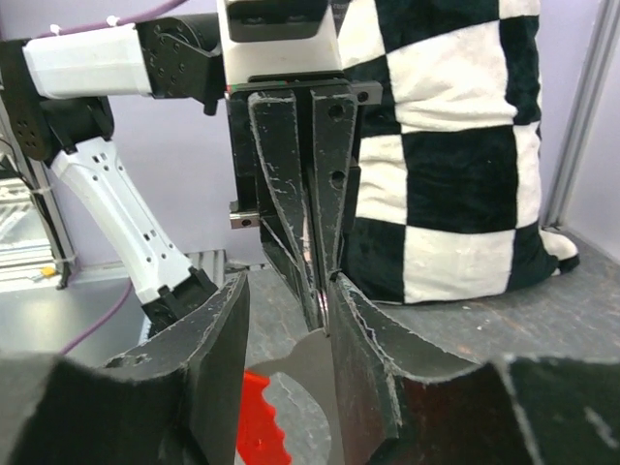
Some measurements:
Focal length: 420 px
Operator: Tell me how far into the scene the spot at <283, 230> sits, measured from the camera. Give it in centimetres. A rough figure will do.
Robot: 23 centimetres
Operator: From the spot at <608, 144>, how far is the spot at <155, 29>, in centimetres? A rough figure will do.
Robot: 83 centimetres
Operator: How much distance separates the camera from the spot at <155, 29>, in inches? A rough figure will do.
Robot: 12 inches
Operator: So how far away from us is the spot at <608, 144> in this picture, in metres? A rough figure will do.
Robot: 0.79 metres
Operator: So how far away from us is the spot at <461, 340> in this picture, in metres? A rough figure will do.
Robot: 0.61 metres
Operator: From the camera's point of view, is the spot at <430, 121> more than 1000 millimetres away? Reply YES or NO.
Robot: NO
